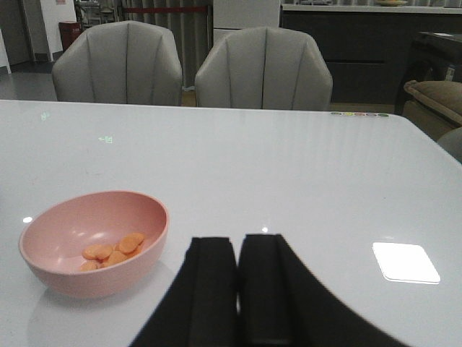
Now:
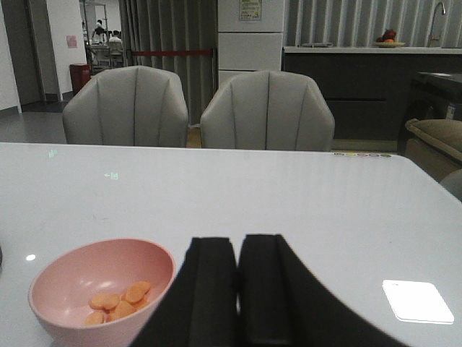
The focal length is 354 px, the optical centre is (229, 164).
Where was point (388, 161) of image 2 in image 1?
[386, 121]
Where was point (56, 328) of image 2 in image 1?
[48, 275]
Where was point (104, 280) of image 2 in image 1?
[97, 231]
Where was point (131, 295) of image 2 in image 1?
[125, 245]
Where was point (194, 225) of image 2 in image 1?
[189, 181]
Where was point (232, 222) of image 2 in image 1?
[226, 178]
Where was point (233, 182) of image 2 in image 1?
[228, 140]
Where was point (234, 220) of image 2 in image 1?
[228, 177]
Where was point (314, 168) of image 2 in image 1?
[310, 127]
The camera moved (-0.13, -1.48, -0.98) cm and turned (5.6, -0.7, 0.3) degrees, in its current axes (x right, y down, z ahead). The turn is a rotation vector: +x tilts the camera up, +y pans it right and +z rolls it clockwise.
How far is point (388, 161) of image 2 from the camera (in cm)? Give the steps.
In image 1: (386, 121)
Lens distortion: small
With the camera's turn undone = (386, 121) rotated by (-5.6, 0.7, -0.3) degrees = (390, 155)
Disparity in y = 155 - 161 = -6 px, too small to triangulate
Depth ~ 82.6 cm
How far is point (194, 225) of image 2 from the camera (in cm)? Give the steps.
In image 1: (189, 181)
Lens distortion: small
With the camera's turn undone = (189, 181) rotated by (-5.6, 0.7, -0.3) degrees = (193, 216)
Disparity in y = 216 - 225 = -9 px, too small to triangulate
Depth ~ 55.2 cm
